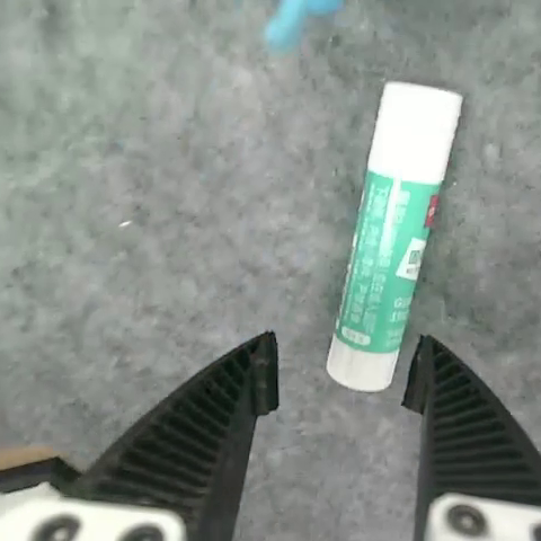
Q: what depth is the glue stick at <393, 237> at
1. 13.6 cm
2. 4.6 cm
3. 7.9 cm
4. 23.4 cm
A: 1.
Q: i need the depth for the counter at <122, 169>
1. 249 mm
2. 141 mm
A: 2.
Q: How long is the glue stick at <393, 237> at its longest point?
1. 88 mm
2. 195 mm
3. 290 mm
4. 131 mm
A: 1.
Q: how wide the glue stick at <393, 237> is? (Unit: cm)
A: 2.0 cm
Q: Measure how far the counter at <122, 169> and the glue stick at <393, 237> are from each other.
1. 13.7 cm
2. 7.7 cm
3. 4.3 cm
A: 2.
